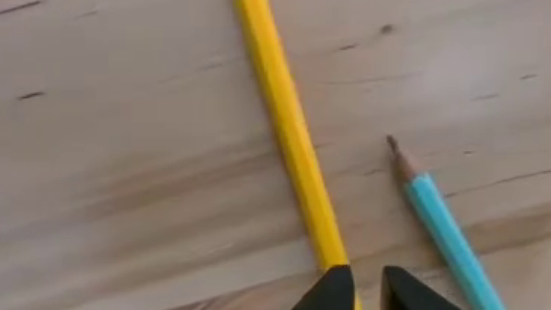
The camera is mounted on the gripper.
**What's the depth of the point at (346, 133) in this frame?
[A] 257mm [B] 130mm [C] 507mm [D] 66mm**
B

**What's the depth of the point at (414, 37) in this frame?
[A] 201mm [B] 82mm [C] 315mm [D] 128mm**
D

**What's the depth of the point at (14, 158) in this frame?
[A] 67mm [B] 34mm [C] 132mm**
C

